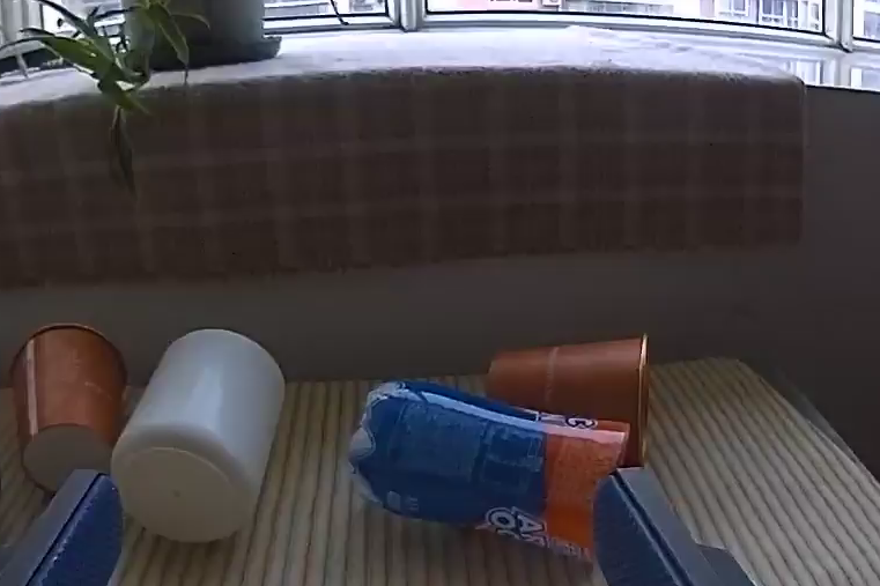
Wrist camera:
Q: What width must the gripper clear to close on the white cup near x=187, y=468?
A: About 6.5 centimetres
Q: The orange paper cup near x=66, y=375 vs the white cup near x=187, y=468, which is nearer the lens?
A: The white cup
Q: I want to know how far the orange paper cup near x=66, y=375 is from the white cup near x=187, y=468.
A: About 10.7 centimetres
